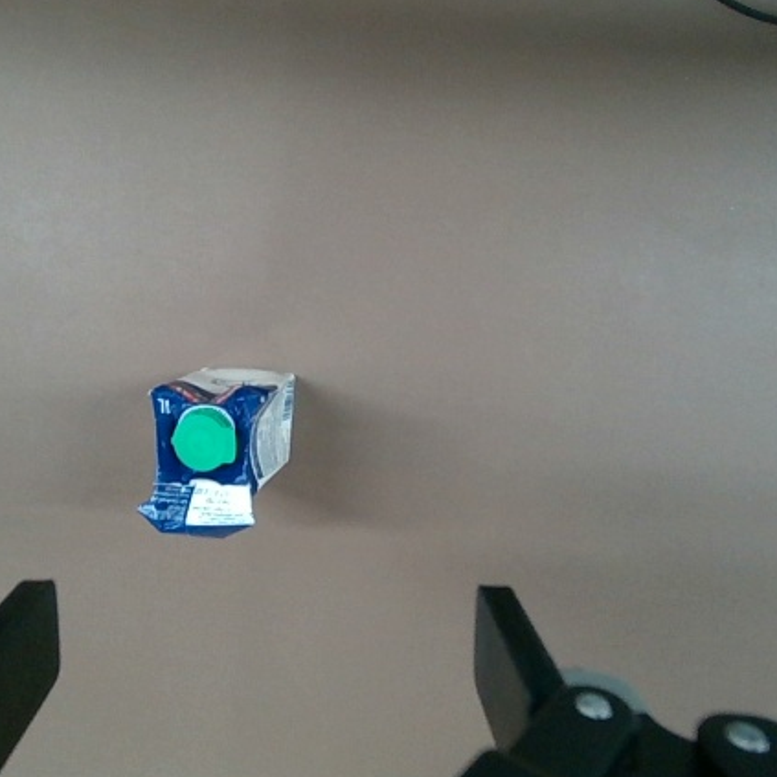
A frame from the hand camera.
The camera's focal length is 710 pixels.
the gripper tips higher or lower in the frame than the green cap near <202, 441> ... lower
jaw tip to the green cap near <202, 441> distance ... 21.2 cm
